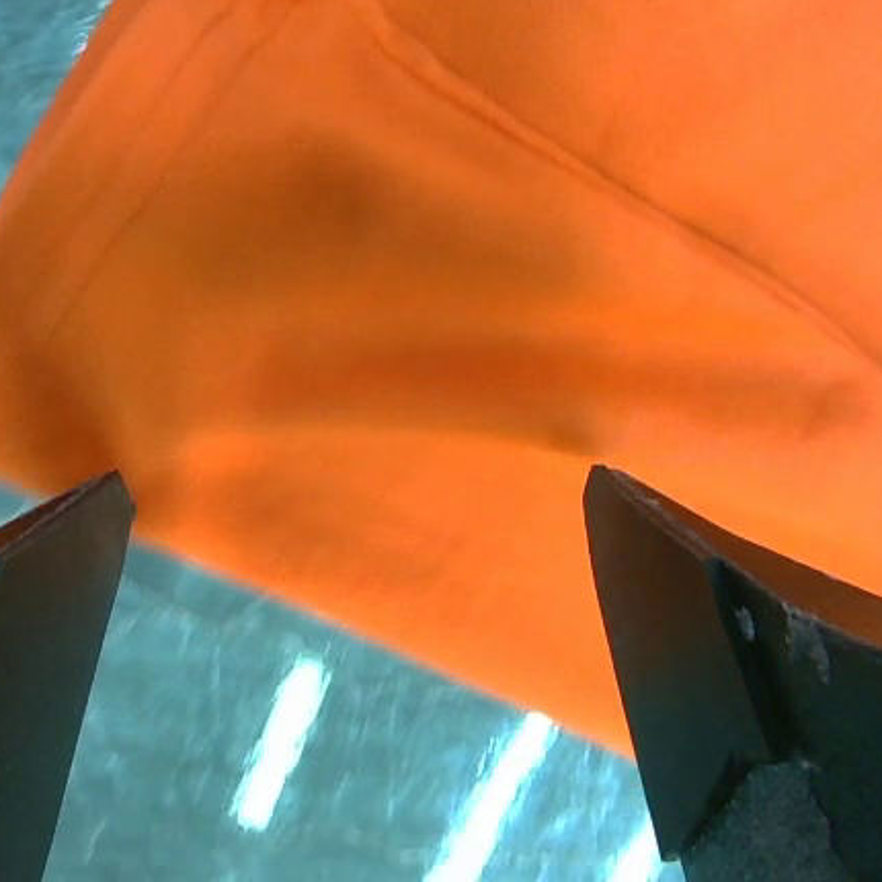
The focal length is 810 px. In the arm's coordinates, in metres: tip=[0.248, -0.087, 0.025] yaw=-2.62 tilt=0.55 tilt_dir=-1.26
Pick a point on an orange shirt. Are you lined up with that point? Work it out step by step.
Orange shirt: pixel (425, 206)
Going straight down, the gripper lands at: (345, 462)
Gap right in the image ≈ 0.015 m
Gap up in the image ≈ 0.050 m
Image right, in the arm's axes = (cos(yaw), sin(yaw)) = (cos(-2.62), sin(-2.62)) = (-0.867, -0.498)
Image up, in the arm's axes = (-sin(yaw), cos(yaw)) = (0.498, -0.867)
Move = gap right · image right + gap up · image up = 0.015 · (-0.867, -0.498) + 0.050 · (0.498, -0.867) = (0.012, -0.051) m
New position = tip + move = (0.248, -0.087) + (0.012, -0.051) = (0.260, -0.138) m
Distance to move = √(0.012² + (-0.051)²) = 0.052 m
Lined up (within 0.02 m)? 0.052 ≥ 0.02, so no
